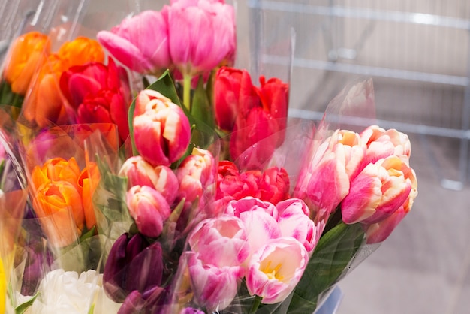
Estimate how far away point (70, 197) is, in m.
1.136
